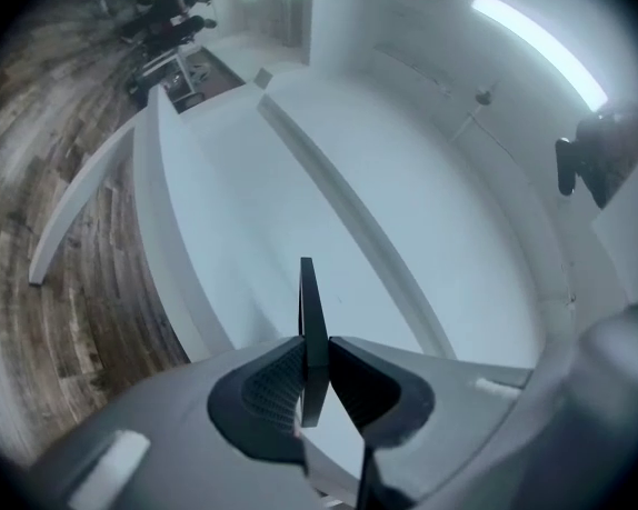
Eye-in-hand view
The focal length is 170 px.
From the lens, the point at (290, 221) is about 1.17 meters away.
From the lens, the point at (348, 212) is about 1.22 meters away.
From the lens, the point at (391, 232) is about 1.06 meters away.
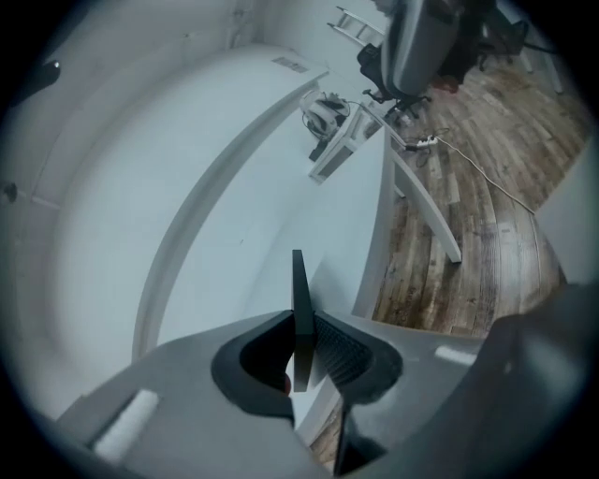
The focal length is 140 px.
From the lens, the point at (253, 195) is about 1.07 meters away.
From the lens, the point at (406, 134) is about 1.24 meters away.
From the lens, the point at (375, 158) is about 0.26 meters away.
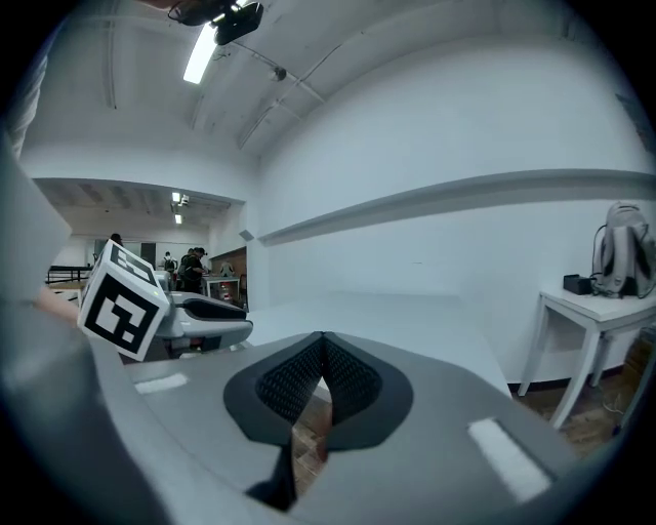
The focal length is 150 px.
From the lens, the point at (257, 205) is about 2.24 meters away.
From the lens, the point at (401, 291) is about 1.06 meters away.
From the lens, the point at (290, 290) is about 1.90 meters away.
